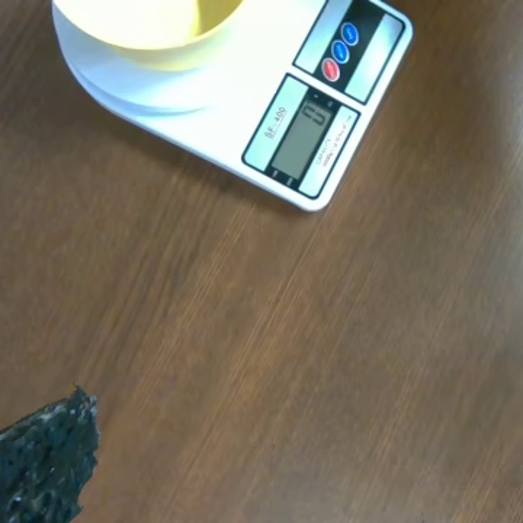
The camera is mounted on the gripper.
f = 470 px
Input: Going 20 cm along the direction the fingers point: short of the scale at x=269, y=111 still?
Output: yes
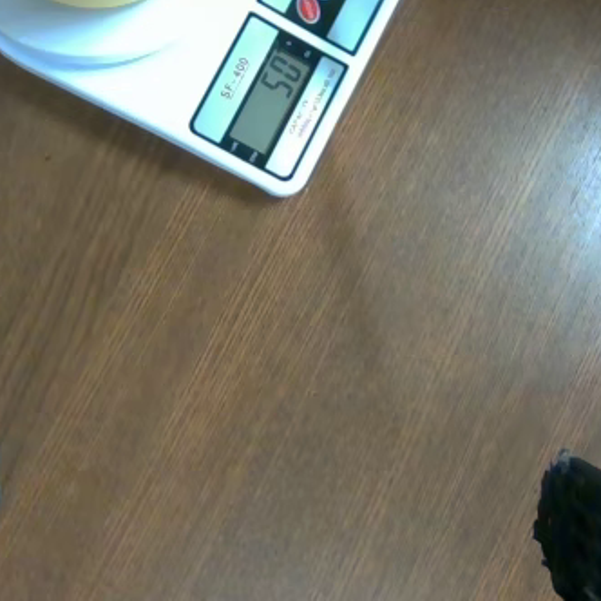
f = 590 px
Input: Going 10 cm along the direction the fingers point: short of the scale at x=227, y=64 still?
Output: yes
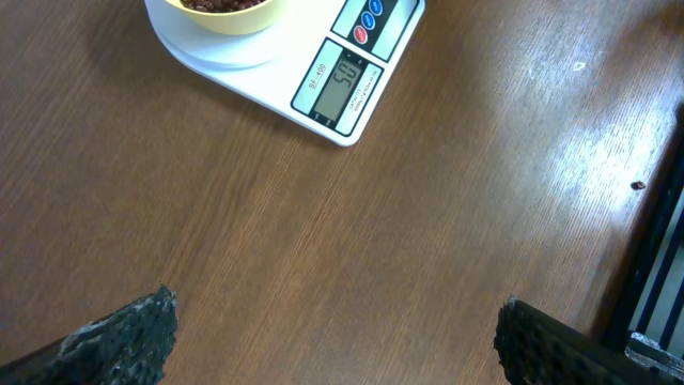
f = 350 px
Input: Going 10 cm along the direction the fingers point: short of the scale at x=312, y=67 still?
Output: yes
